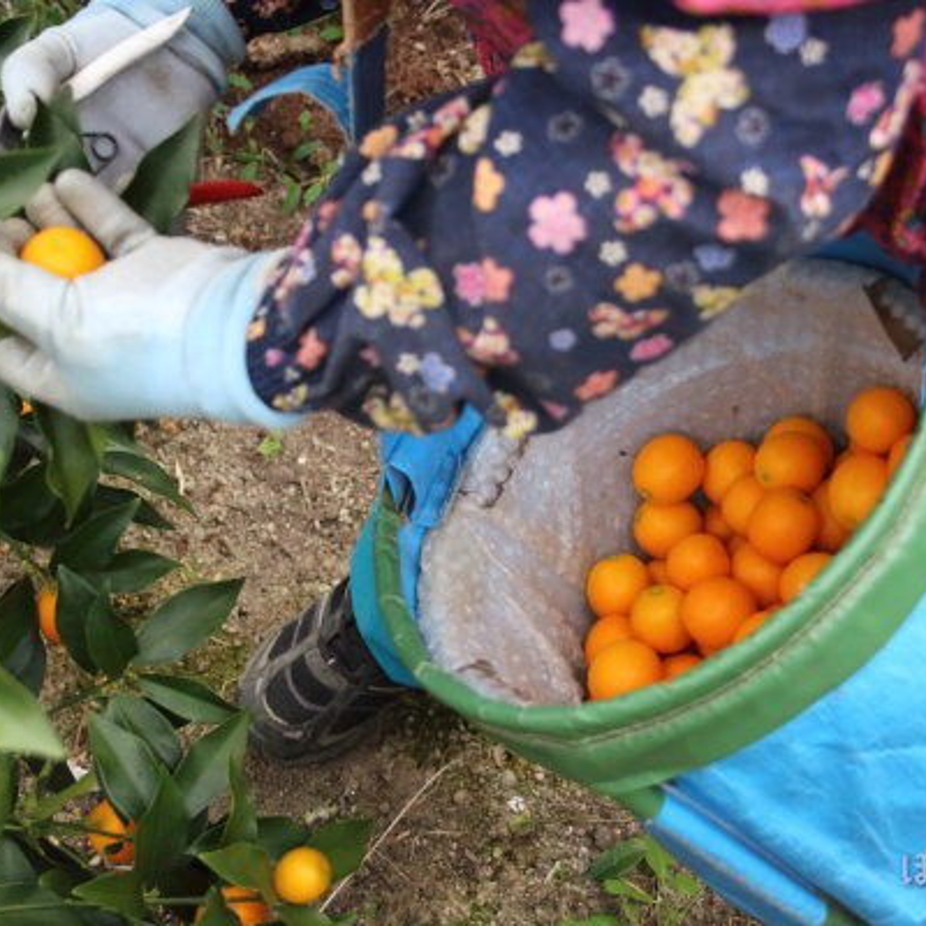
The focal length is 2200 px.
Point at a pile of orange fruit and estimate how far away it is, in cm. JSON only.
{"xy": [732, 535], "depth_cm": 131.4}
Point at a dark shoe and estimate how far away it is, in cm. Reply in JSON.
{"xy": [315, 686], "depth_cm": 144.1}
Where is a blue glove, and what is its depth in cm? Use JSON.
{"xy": [119, 315], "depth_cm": 94.5}
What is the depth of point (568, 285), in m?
0.864
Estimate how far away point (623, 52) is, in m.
0.818
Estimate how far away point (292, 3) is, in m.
1.173
